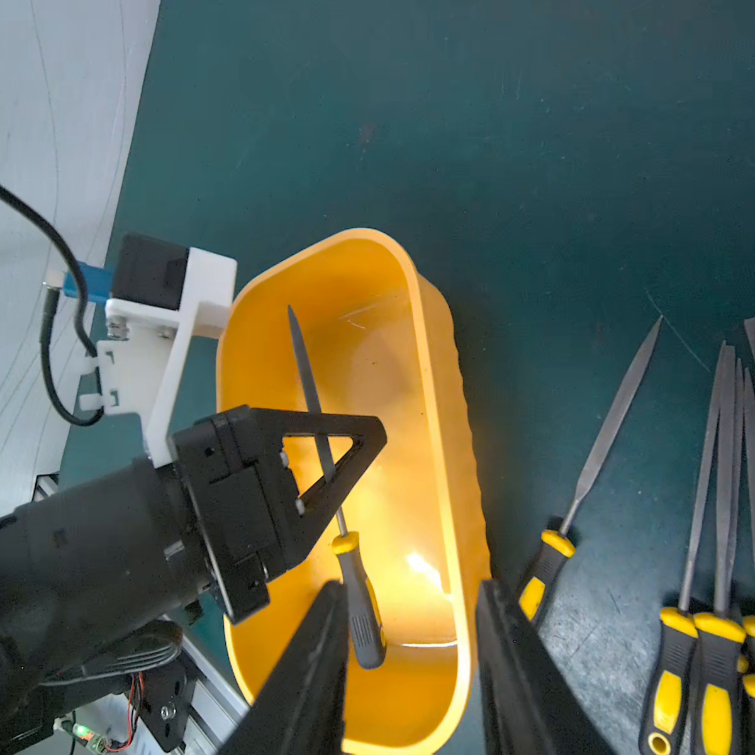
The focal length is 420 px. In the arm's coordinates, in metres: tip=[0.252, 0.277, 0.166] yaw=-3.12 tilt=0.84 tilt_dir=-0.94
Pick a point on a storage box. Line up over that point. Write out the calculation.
Storage box: at (429, 392)
Spot straight below the gripper: (545, 533)
Offset right in the image ≈ -0.039 m
Offset up in the image ≈ 0.064 m
Image right, in the arm's axes = (cos(yaw), sin(yaw)) = (cos(-3.12), sin(-3.12)) = (-1.000, -0.022)
Image up, in the arm's axes = (-sin(yaw), cos(yaw)) = (0.022, -1.000)
Move = offset right × image right + offset up × image up = -0.039 × (-1.000, -0.022) + 0.064 × (0.022, -1.000) = (0.040, -0.063) m
Target = tip + move = (0.252, 0.277) + (0.040, -0.063) = (0.292, 0.214) m
Distance to move = √(0.040² + (-0.063)²) = 0.075 m
Lined up already (within 0.02 m)? 0.075 ≥ 0.02, so no
